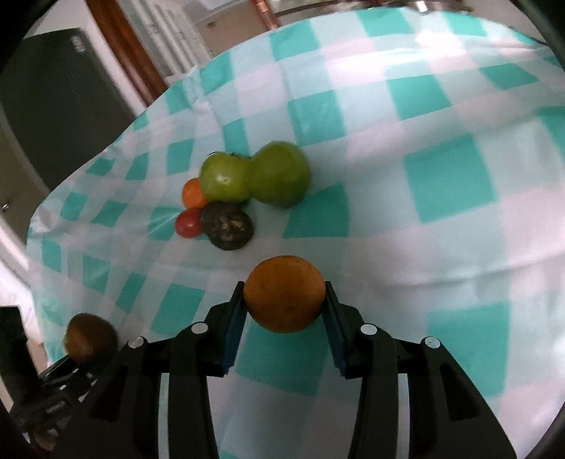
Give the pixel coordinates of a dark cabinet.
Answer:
(60, 106)

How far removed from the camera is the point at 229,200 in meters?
0.211

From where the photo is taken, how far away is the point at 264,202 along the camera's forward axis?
0.631 feet

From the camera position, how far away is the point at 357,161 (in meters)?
0.181

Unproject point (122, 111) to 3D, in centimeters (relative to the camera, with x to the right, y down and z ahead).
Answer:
(-90.4, -69.1, 81.6)

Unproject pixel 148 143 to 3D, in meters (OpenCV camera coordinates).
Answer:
(-0.245, -0.165, 0.315)

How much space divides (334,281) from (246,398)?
0.313 ft

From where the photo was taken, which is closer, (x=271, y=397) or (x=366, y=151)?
(x=271, y=397)

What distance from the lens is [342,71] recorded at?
0.174 meters

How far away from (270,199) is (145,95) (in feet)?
4.003

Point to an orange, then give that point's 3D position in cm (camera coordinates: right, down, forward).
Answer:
(284, 293), at (0.0, 2.5, 9.2)

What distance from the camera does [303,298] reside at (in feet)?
0.306

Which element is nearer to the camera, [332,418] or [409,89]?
[332,418]

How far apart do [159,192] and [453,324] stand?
1.254 ft

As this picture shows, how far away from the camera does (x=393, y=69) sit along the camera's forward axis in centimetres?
15.2

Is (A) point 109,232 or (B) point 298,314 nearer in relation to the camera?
(B) point 298,314

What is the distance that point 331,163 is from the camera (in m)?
0.198

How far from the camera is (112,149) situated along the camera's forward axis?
344 mm

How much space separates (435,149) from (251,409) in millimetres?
203
